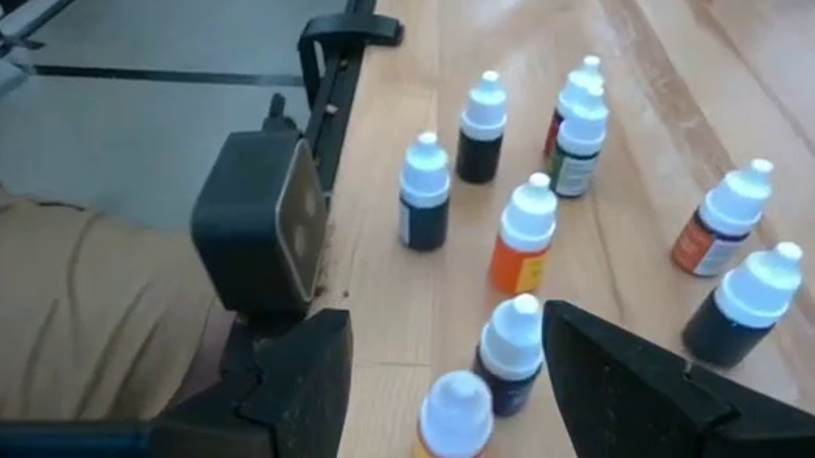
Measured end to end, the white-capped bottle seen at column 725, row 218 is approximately 4.7 cm.
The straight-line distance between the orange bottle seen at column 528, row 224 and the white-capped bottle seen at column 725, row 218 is 7.1 cm.
